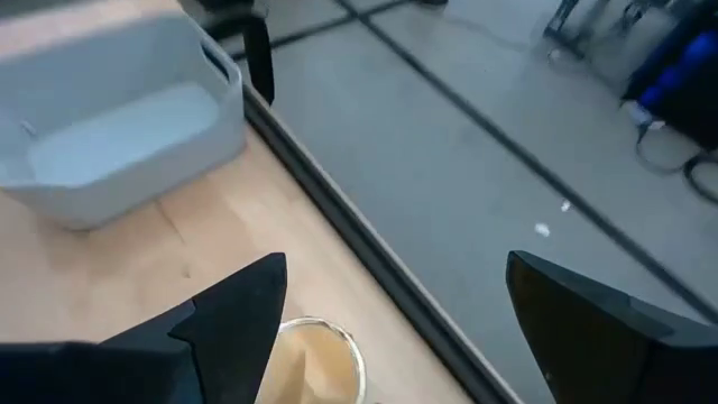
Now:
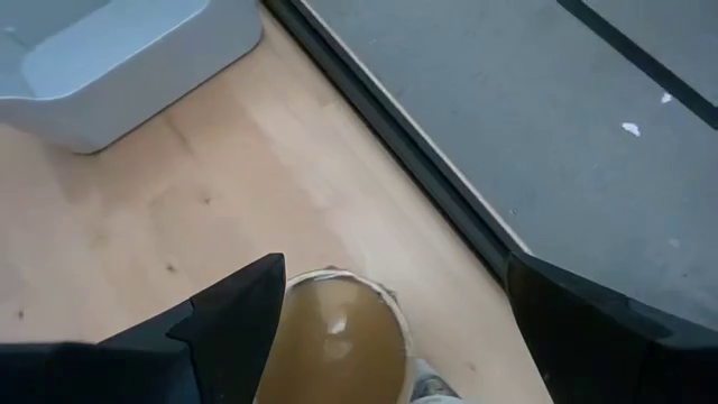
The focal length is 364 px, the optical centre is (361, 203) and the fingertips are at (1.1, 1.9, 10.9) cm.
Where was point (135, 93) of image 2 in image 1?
[136, 184]
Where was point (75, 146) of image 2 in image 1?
[70, 223]
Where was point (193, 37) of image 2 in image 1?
[193, 145]
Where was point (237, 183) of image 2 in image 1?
[216, 262]
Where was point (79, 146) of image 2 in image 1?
[73, 223]
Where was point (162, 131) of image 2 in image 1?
[150, 215]
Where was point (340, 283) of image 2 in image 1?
[316, 328]
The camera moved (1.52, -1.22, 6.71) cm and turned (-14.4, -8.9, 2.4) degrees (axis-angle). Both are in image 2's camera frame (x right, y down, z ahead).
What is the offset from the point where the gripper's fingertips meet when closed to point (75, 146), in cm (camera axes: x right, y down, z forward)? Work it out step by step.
Match in image 1: (70, 223)
Lens distortion: small
Corrected for the turn = (70, 223) rotated by (14.4, 8.9, -2.4) degrees = (149, 143)
Disparity in x = 149 - 75 = 74 px
Pixels from centre = 149 - 361 = -212 px
Depth = (focal length * move right - pixels from centre * move ahead) / disparity = (364 * 1.52 - (-212) * 6.71) / 74 = (553.28 - (-1422.52)) / 74 = 1975.8 / 74 = 26.7 cm
Right of the camera ≈ -21.3 cm
Down from the camera ≈ -4.2 cm
Offset = (right, down, depth) - fingertips = (-21.3, -4.2, 26.7) - (1.1, 1.9, 10.9) = (-22.4, -6.1, 15.8) cm
Between the fingers? no
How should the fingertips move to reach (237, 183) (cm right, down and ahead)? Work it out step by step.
Match in image 1: (216, 262)
Lens distortion: small
Corrected for the turn = (216, 262) rotated by (14.4, 8.9, -2.4) degrees = (280, 174)
Disparity in x = 280 - 237 = 43 px
Pixels from centre = 280 - 361 = -81 px
Depth = (focal length * move right - pixels from centre * move ahead) / disparity = (364 * 1.52 - (-81) * 6.71) / 43 = (553.28 - (-543.51)) / 43 = 1096.79 / 43 = 25.5 cm
Right of the camera = (x - centre x) * depth / focal length = (237 - 361) * 25.5 / 364 = -8.7 cm
Down from the camera = (y - centre y) * depth / focal length = (183 - 203) * 25.5 / 364 = -1.4 cm
Offset = (right, down, depth) - fingertips = (-8.7, -1.4, 25.5) - (1.1, 1.9, 10.9) = (-9.8, -3.3, 14.6) cm
Between the fingers? no
